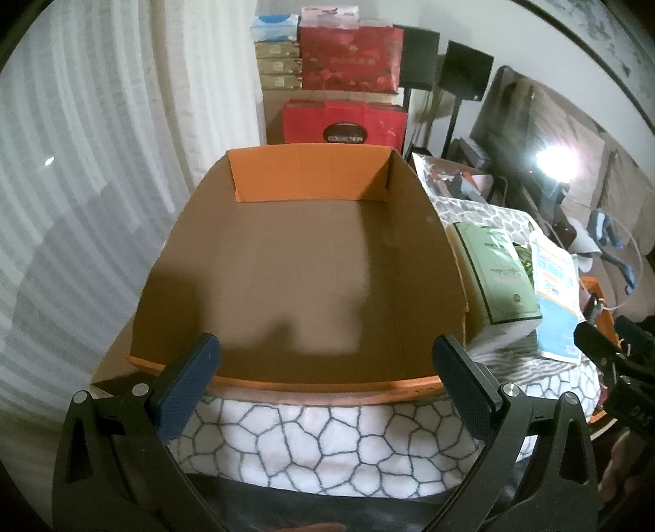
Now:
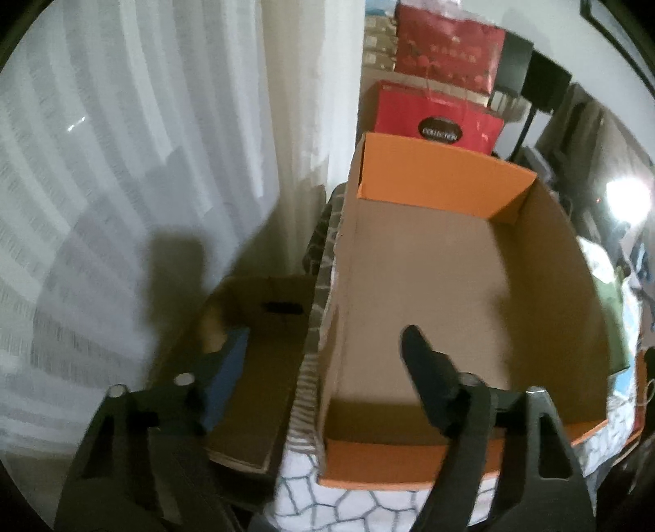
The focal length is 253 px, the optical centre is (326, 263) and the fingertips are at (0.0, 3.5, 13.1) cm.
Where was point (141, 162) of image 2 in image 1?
[83, 193]
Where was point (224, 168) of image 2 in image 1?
[143, 192]
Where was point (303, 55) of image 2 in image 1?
[179, 102]
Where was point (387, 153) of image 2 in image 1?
[250, 162]
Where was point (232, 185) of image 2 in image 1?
[149, 205]
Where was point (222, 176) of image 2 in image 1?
[143, 199]
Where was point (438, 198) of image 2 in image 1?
[303, 189]
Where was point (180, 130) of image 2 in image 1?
[108, 169]
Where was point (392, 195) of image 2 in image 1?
[263, 195]
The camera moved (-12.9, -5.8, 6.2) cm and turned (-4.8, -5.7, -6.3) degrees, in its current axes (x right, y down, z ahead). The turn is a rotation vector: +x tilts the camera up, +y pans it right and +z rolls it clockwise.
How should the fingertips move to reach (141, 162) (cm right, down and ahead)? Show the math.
Match in image 1: (83, 193)
Lens distortion: too large to triangulate
Depth ≈ 18.2 cm
Right of the camera ≈ -18.0 cm
Down from the camera ≈ -9.9 cm
Offset = (right, down, depth) - fingertips = (-18.0, -9.9, 18.2) - (0.0, 3.5, 13.1) = (-18.0, -13.4, 5.1) cm
Would closing now pinch that exact spot? no
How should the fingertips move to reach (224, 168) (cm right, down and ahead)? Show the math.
Match in image 1: (143, 192)
Lens distortion: too large to triangulate
Depth ≈ 28.1 cm
Right of the camera ≈ -12.6 cm
Down from the camera ≈ -11.9 cm
Offset = (right, down, depth) - fingertips = (-12.6, -11.9, 28.1) - (0.0, 3.5, 13.1) = (-12.6, -15.4, 15.0) cm
Would closing now pinch that exact spot? no
